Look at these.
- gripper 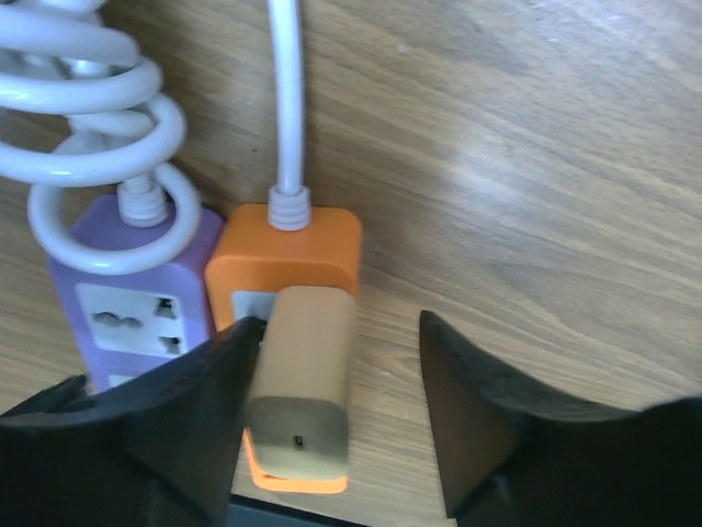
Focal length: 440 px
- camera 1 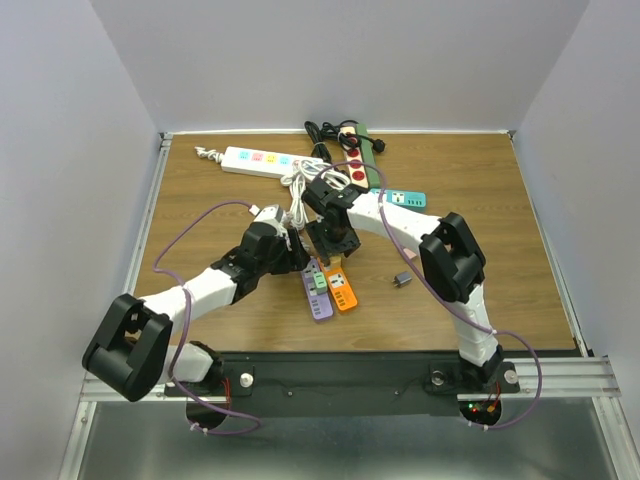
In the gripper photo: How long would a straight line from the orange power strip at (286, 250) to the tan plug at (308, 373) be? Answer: Roughly 0.042 m.
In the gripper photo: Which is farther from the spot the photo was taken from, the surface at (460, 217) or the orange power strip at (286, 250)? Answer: The surface at (460, 217).
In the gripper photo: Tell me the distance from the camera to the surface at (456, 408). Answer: Roughly 0.091 m.
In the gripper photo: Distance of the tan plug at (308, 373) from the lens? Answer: Roughly 0.111 m.
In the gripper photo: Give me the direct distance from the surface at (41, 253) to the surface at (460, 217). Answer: Roughly 0.166 m.
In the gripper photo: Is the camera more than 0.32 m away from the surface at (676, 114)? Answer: No.
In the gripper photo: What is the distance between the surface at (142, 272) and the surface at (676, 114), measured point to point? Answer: Roughly 0.171 m.
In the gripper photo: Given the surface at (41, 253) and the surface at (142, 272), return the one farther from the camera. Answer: The surface at (41, 253).
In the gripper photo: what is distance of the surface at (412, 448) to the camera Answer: Roughly 0.254 m.
